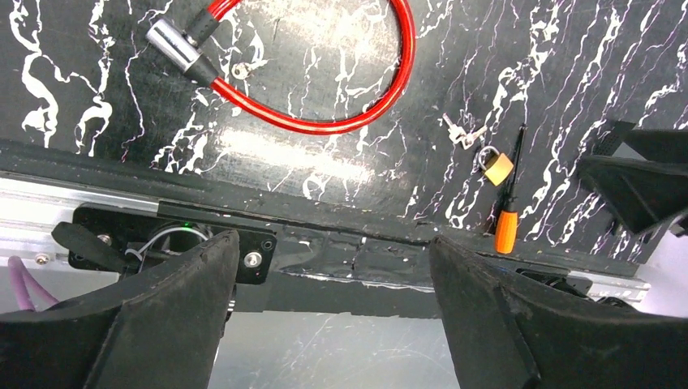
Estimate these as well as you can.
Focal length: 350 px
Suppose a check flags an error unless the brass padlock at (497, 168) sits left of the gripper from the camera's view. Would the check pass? no
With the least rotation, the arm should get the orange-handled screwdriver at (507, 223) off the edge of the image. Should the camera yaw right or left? left
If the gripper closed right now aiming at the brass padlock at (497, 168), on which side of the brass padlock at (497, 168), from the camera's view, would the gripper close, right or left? left
